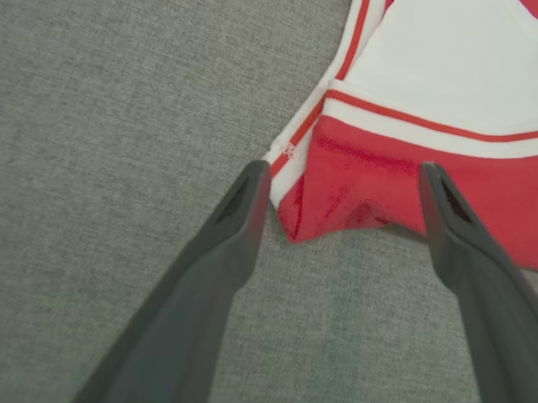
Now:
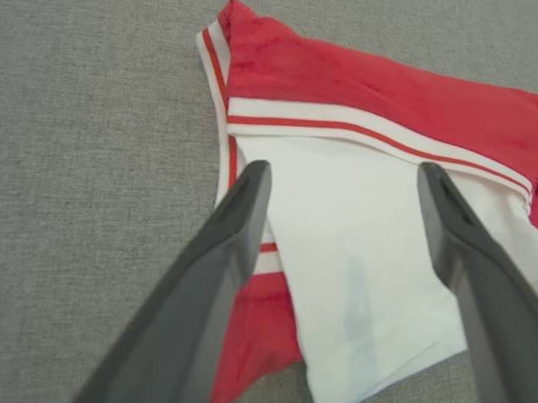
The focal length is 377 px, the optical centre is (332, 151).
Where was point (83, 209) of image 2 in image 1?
[210, 18]
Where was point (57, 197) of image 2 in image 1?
out of view
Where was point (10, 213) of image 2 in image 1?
out of view
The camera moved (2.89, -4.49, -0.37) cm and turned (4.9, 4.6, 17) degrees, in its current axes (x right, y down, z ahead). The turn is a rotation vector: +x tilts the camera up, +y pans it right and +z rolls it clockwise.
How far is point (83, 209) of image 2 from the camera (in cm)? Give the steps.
In image 1: (210, 18)
Lens distortion: small
Corrected for the turn = (210, 18) rotated by (-4.9, -4.6, -17) degrees = (149, 95)
Shift in y = 95 - 209 = -114 px
Pixels from centre = 95 - 151 = -56 px
Depth = (focal length * move down - pixels from centre * move ahead) / shift = (377 * (-4.49) - (-56) * (-0.37)) / (-114) = (-1692.73 - 20.72) / (-114) = -1713.45 / (-114) = 15.0 cm
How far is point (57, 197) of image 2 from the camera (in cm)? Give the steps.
In image 1: out of view, so can't triangulate
Depth by eye: about 14.6 cm
